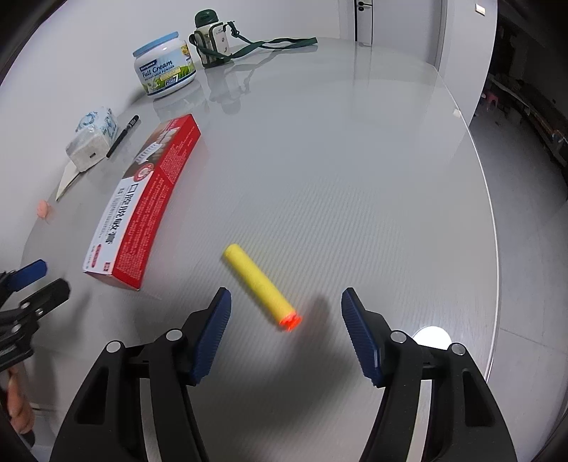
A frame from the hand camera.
the yellow foam dart at x=261, y=283 depth (centimeters) = 13
the spot at x=367, y=112 camera range (centimeters) = 24
3D dist the spot at x=217, y=327 to the yellow foam dart at x=261, y=283 (centimeters) = 5
closest between the spot at x=217, y=327 and the spot at x=108, y=324 = spot at x=217, y=327
depth at the spot at x=129, y=289 (centimeters) = 15
point-to-point distance the spot at x=183, y=181–the spot at x=160, y=207 (centimeters) = 4
distance camera to the spot at x=183, y=181 (centimeters) = 21
